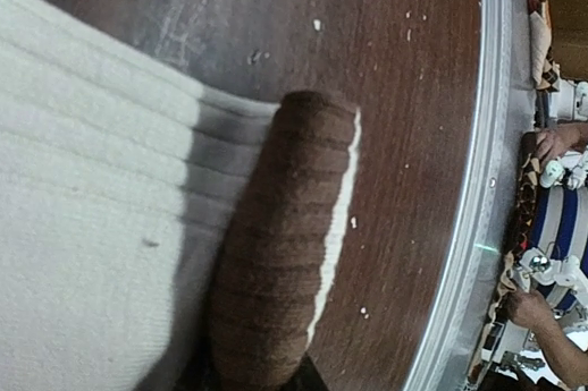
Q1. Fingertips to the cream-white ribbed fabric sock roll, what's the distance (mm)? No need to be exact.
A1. 68

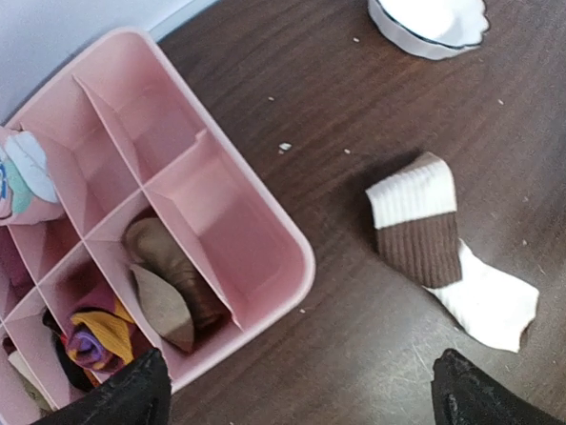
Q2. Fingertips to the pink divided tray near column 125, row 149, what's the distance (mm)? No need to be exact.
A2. 202

